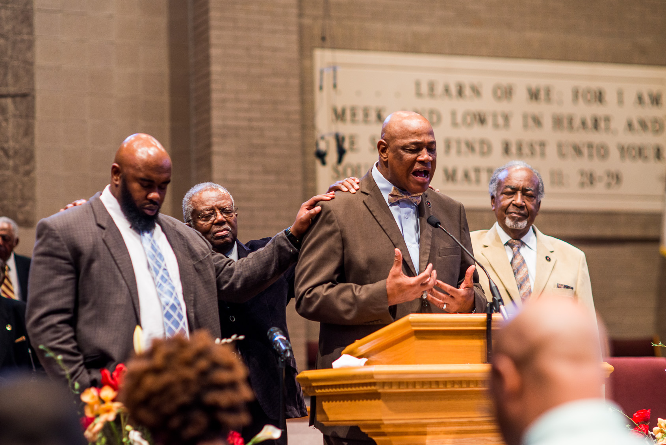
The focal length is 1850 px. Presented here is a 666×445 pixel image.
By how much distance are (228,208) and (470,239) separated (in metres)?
1.28

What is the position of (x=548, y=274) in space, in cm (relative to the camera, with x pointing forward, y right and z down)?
(846, 99, 24)

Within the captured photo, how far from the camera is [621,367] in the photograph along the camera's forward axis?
34.6ft

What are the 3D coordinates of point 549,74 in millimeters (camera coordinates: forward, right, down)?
(18757, 2195, -1499)

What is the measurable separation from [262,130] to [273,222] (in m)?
0.85

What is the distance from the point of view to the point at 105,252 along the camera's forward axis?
582 cm

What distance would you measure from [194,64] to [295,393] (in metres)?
9.96

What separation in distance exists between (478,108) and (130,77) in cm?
352

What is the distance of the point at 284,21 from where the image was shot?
55.6 feet

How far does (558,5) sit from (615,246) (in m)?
2.57

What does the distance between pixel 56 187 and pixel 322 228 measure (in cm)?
988

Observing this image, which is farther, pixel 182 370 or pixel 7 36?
pixel 7 36

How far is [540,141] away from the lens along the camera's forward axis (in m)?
18.5

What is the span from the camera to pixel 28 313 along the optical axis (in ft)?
18.6

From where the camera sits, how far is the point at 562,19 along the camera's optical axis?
19150mm

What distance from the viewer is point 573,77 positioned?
1885 centimetres

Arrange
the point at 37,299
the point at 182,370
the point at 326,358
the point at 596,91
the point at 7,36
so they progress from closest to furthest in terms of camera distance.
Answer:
the point at 182,370 → the point at 37,299 → the point at 326,358 → the point at 7,36 → the point at 596,91

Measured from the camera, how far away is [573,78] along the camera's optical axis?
18.9m

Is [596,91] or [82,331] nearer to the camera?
[82,331]

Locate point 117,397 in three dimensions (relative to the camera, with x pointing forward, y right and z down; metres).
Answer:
(4.94, -0.58, 0.47)

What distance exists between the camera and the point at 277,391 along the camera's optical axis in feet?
24.1

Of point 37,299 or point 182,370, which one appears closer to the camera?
point 182,370

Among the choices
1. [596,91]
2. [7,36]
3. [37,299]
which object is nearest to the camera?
[37,299]
